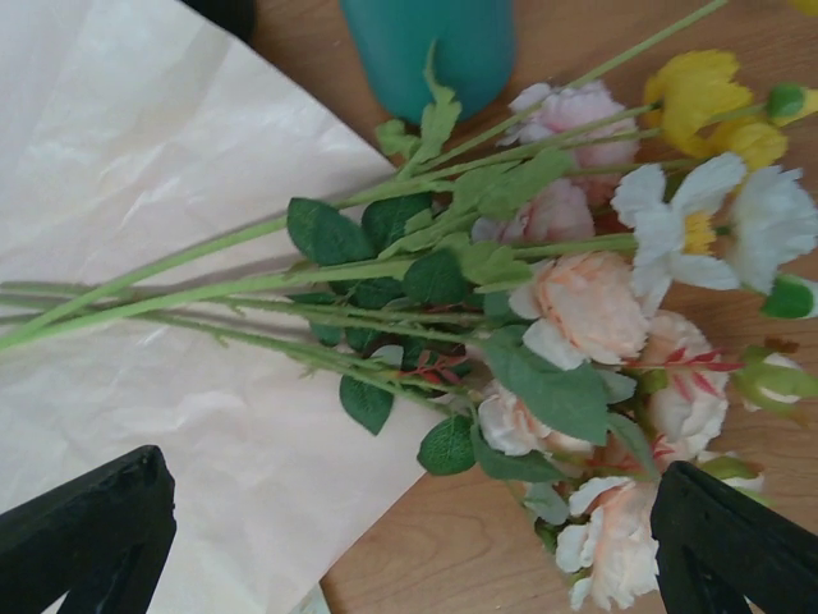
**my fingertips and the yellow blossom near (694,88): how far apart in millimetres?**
The gap is 234 millimetres.

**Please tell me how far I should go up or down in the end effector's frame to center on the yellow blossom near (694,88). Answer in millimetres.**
It's 55 millimetres up.

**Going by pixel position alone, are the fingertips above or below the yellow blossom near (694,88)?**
In the image, the fingertips are below the yellow blossom near (694,88).

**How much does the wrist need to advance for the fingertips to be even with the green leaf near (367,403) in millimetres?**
163 millimetres or so.

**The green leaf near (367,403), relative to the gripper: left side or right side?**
Hmm, left.

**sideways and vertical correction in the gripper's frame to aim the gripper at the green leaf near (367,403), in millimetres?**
Shift 28 millimetres left and 114 millimetres down.

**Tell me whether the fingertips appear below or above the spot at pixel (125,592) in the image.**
In the image, the fingertips are above the spot at pixel (125,592).

